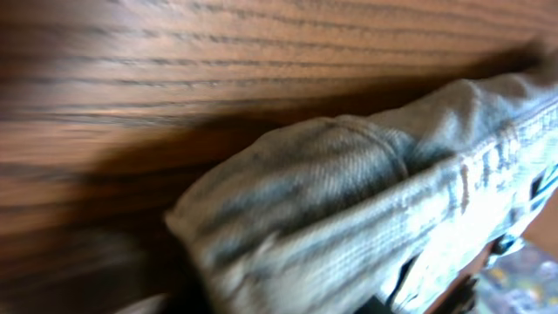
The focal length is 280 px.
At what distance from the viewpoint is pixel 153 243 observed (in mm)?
76

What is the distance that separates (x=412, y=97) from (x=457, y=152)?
0.127ft

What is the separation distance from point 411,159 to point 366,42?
41 mm

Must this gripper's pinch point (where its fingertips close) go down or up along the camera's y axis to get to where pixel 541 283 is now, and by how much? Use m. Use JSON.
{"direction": "down", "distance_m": 0.348}

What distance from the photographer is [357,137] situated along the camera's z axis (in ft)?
0.27

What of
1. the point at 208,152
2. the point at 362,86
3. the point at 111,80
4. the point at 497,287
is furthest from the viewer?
the point at 497,287

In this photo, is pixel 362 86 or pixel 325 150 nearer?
pixel 325 150

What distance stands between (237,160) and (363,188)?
35mm

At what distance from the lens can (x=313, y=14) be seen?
7.6cm

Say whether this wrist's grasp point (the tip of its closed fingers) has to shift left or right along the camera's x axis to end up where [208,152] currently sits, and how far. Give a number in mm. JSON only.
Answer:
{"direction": "left", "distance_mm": 18}

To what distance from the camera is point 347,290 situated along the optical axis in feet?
0.21

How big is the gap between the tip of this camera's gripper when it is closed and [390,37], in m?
0.09

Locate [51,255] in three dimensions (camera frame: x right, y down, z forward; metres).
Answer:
(-0.050, 0.021, 0.061)

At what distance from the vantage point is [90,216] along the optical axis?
0.06 m

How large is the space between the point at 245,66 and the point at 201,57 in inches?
0.46

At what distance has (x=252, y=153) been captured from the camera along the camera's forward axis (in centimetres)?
7.5

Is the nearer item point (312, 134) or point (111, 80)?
point (111, 80)

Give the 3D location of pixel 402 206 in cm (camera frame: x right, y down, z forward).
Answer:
(3.5, 1.4, 8.2)

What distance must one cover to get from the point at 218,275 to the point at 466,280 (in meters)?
0.72

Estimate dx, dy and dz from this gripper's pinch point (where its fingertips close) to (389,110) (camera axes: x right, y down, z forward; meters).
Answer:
(0.046, -0.053, 0.022)

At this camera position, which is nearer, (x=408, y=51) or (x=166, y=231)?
(x=166, y=231)

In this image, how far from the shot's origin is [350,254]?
71mm

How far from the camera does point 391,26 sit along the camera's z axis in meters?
0.10

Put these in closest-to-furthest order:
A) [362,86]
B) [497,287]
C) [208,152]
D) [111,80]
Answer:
[111,80] < [208,152] < [362,86] < [497,287]

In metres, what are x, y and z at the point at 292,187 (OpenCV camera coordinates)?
(0.003, 0.007, 0.069)

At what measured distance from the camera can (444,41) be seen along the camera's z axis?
12.5cm

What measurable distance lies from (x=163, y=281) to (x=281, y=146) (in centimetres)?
5.3
